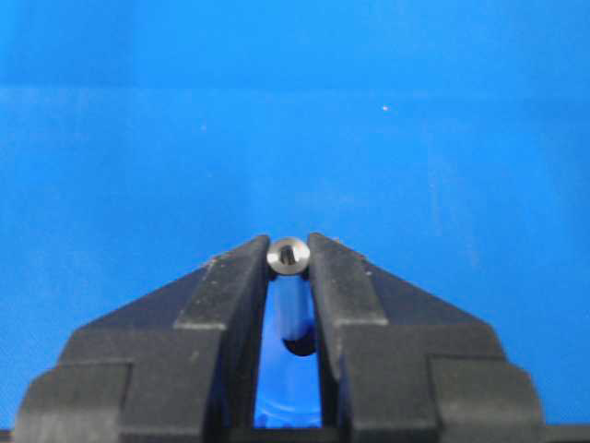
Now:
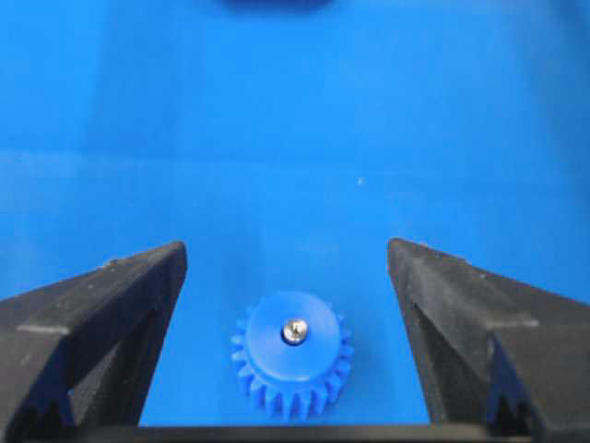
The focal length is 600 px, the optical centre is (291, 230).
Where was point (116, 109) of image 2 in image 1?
[43, 19]
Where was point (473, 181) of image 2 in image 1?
[533, 98]
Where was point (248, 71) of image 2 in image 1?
out of view
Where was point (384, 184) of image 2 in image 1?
[413, 107]
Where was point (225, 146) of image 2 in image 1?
[193, 63]
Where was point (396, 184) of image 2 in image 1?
[429, 106]
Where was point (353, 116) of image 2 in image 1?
[365, 17]
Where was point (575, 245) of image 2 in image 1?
out of view
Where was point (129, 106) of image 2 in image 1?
[61, 15]
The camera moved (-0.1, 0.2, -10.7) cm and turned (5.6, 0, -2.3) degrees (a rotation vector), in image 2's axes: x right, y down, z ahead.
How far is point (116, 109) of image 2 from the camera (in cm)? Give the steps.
Same point in image 1: (43, 19)
Lens distortion: small
Without the rotation = (43, 19) rotated by (-5.6, 0, 2.3) degrees = (58, 74)
Shift in x = 58 − 116 = -58 px
Pixels from centre = 58 − 291 = -233 px
Depth = (focal length × move right − pixels from centre × move ahead) ÷ shift = (600 × (-0.1) − (-233) × (-10.7)) ÷ (-58) = (-60 − 2493.1) ÷ (-58) = -2553.1 ÷ (-58) = 44.0 cm
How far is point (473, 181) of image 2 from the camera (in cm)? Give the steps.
Same point in image 1: (533, 98)
Lens distortion: small
Without the rotation = (533, 98) rotated by (-5.6, 0, 2.3) degrees = (533, 168)
Shift in x = 533 − 473 = 60 px
Pixels from centre = 533 − 291 = 242 px
Depth = (focal length × move right − pixels from centre × move ahead) ÷ shift = (600 × (-0.1) − 242 × (-10.7)) ÷ 60 = (-60 − (-2589.4)) ÷ 60 = 2529.4 ÷ 60 = 42.2 cm
